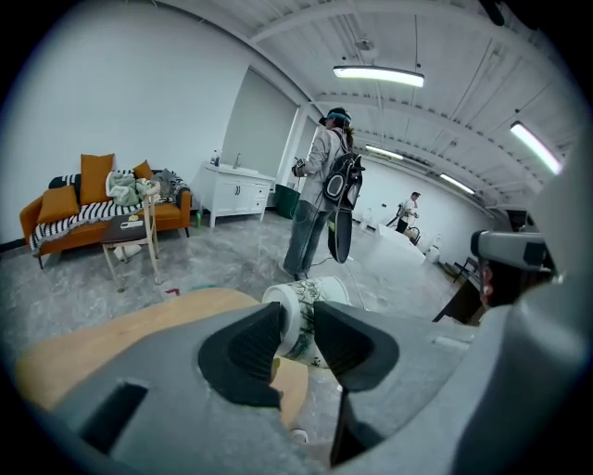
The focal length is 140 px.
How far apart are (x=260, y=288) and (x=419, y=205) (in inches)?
229.22

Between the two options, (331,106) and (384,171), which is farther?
(384,171)

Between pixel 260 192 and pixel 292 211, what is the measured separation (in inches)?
37.96

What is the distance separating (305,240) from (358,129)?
4.32 m

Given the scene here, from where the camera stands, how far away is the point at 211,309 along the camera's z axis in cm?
39.3

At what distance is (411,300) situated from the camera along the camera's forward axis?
1.51 meters

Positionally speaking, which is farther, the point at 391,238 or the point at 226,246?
the point at 391,238

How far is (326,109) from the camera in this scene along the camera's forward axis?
282.8 centimetres

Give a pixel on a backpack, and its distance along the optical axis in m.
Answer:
(327,190), 1.001 m

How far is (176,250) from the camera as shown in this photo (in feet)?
3.66

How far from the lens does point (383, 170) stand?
4584mm

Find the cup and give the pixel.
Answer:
[303,300]

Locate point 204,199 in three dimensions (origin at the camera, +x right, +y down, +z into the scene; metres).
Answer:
(-1.300, -0.468, 1.745)

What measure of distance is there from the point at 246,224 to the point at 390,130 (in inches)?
163.27

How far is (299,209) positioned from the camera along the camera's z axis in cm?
113.6

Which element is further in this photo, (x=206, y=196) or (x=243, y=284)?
(x=206, y=196)

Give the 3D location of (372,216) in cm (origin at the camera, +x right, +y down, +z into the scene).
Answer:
(290.2, -63.2, 498.8)

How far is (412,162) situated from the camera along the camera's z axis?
3.52m

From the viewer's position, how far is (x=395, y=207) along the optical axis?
461.9cm
